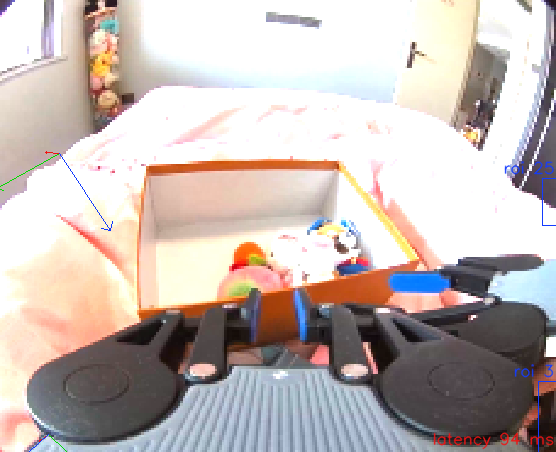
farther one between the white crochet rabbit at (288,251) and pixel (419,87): Pixel (419,87)
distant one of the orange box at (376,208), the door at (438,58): The door
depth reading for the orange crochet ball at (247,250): 13.1 inches
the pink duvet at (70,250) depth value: 9.0 inches
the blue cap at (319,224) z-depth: 14.4 inches
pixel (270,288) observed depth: 10.8 inches
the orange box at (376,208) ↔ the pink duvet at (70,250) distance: 15.5 inches
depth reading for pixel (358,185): 14.4 inches
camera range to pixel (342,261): 13.1 inches
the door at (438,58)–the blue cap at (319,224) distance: 93.7 inches
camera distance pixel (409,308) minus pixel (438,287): 6.3 inches
